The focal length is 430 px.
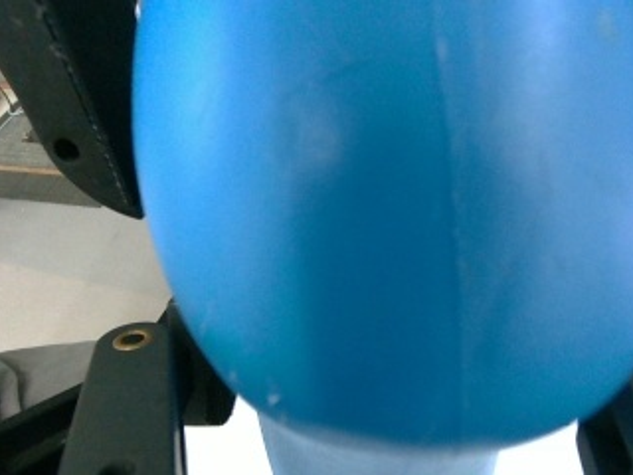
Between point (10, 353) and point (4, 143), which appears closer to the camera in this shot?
point (10, 353)

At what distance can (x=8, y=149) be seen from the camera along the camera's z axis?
55.74 inches

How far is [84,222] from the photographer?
4.092 ft

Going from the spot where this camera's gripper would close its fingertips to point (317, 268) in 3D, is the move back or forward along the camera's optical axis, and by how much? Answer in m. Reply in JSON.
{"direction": "back", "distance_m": 0.062}

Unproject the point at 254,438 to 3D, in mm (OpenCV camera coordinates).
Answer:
(-36, 117, 250)

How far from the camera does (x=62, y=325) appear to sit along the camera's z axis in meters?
1.049

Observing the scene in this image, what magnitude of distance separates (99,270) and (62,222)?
0.776ft

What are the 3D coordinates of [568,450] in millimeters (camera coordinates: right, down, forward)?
(141, 119, 237)

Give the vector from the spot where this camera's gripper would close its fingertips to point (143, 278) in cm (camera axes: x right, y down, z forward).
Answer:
(-45.9, 9.9, 100.8)

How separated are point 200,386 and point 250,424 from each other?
19.3 centimetres

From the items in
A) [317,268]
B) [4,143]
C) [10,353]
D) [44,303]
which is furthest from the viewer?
[4,143]

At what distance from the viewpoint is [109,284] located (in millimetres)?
1114

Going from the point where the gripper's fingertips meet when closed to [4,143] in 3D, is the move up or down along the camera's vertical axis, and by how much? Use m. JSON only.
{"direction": "up", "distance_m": 0.321}

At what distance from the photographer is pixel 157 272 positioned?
1130 millimetres

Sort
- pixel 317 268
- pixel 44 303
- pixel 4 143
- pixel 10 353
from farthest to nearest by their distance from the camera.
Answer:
pixel 4 143
pixel 44 303
pixel 10 353
pixel 317 268

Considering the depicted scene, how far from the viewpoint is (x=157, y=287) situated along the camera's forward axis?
1.101 m

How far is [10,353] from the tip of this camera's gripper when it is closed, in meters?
0.467

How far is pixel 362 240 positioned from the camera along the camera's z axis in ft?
0.162

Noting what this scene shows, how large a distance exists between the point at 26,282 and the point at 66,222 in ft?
0.669

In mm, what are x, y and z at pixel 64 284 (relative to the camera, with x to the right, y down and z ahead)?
(-657, 121, 1120)

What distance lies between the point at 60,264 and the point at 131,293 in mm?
241

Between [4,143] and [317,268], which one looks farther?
[4,143]

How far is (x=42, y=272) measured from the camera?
1.146m

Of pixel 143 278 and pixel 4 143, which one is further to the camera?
pixel 4 143

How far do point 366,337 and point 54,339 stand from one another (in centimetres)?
118.6

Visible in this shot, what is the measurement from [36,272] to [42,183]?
35.2 cm

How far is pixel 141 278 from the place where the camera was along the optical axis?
1121mm
